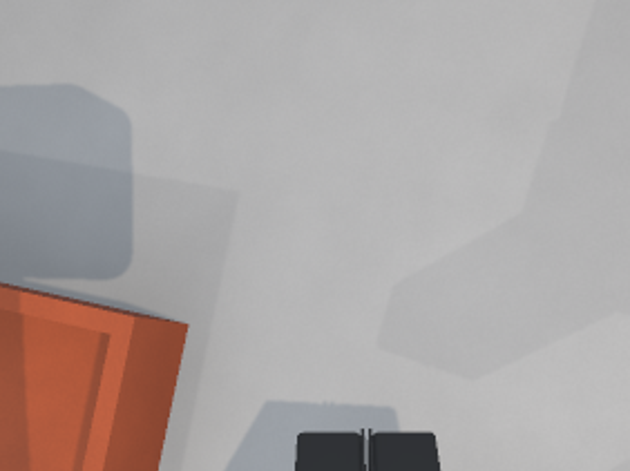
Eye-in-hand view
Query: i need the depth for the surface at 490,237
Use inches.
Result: 7.2 in.
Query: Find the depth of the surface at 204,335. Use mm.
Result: Maybe 200 mm.
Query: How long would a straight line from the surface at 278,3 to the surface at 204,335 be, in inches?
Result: Looks like 3.5 in.
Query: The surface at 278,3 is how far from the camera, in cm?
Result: 21.0 cm from the camera.
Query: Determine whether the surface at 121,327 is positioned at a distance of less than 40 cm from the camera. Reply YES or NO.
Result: YES
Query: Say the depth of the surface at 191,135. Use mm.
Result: Close to 211 mm.
